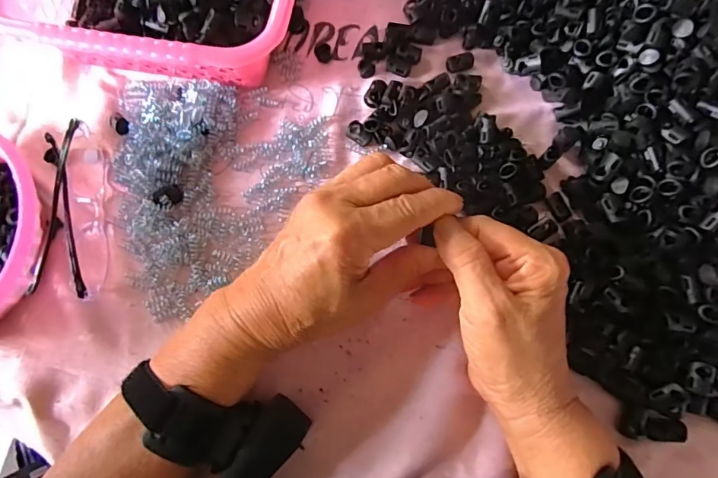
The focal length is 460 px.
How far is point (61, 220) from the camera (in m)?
0.31
